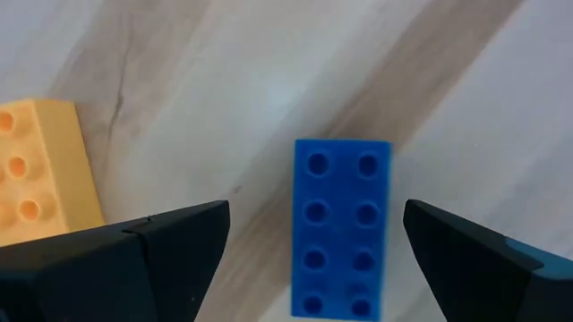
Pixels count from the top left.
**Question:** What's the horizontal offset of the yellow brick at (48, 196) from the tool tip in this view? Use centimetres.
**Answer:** 10.7 centimetres left, roughly.

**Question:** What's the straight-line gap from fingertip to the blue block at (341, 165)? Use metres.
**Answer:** About 0.022 metres from the blue block at (341, 165).

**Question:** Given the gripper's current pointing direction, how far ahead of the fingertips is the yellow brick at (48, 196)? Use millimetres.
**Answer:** About 7 millimetres along the axis.

